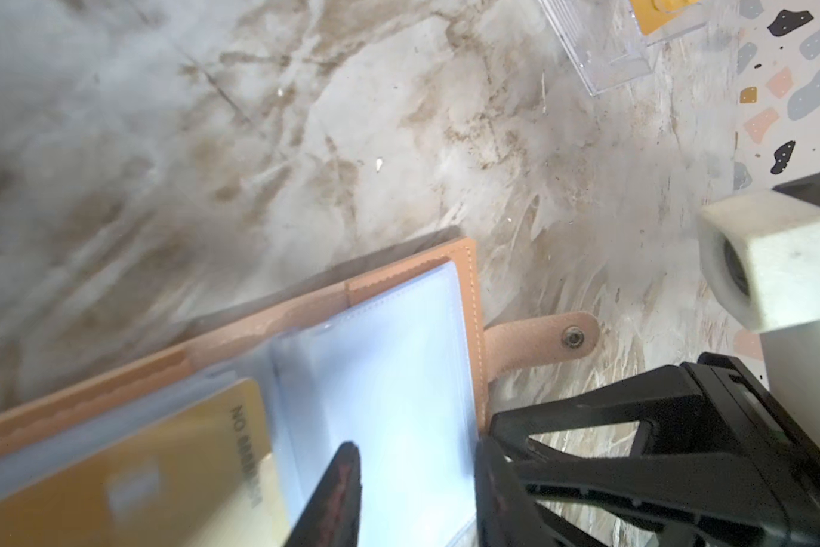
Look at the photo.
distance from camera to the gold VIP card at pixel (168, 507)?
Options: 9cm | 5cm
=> 9cm
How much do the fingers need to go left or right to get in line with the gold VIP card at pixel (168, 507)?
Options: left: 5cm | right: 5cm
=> left: 5cm
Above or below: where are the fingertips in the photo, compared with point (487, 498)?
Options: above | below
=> above
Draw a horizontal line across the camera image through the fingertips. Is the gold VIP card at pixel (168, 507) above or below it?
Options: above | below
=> below
